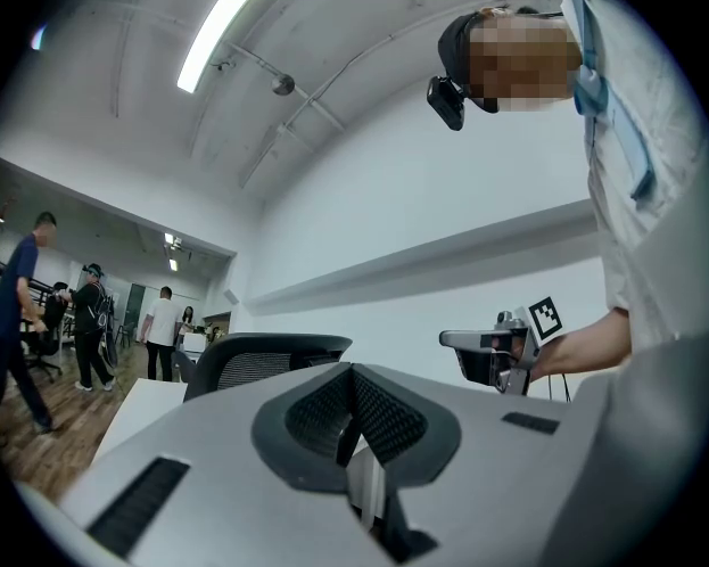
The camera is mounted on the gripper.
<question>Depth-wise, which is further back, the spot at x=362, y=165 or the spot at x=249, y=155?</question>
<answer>The spot at x=249, y=155, by depth.</answer>
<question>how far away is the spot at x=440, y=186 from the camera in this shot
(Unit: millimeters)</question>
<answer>Roughly 635 millimetres.</answer>
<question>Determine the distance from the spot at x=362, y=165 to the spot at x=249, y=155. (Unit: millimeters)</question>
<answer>About 1870 millimetres apart.</answer>
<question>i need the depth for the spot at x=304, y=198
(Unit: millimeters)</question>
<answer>The camera is 1434 millimetres from the spot at x=304, y=198.</answer>
